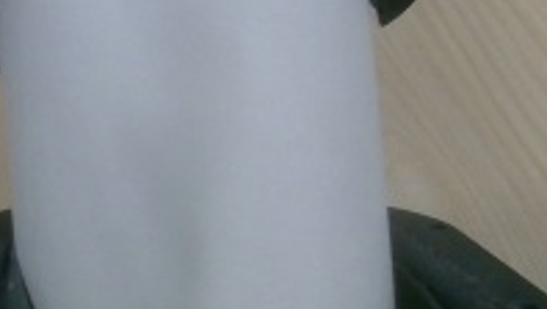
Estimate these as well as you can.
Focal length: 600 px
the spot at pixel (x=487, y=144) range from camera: 21.0cm
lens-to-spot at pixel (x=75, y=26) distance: 6.0cm
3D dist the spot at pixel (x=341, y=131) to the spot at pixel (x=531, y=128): 16.8cm
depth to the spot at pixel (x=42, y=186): 6.2cm
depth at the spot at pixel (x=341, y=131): 6.7cm
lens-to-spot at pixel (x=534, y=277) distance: 18.1cm
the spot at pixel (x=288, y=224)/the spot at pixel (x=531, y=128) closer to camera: the spot at pixel (x=288, y=224)
